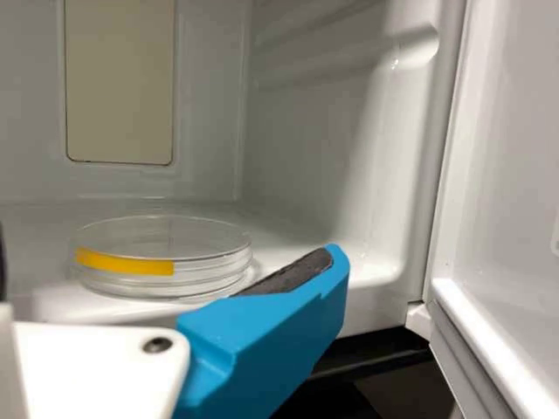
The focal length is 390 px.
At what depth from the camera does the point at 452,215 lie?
7.68 inches

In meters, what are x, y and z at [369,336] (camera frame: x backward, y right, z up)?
(-0.214, 0.049, -0.069)

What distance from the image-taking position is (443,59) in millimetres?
187

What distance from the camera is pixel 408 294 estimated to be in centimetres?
21.0

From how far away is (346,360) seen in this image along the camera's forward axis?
0.653 ft

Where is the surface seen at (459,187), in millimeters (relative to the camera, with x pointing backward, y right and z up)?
(-191, 87, 10)

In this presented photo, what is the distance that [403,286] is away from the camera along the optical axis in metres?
0.21

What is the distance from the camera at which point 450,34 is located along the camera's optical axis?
0.18 m

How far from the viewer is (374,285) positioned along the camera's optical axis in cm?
20.1

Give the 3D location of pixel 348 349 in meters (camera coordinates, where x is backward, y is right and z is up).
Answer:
(-0.204, 0.036, -0.073)

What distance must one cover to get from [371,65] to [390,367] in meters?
0.17

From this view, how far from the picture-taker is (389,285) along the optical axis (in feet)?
0.67

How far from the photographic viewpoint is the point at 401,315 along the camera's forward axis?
21.2cm
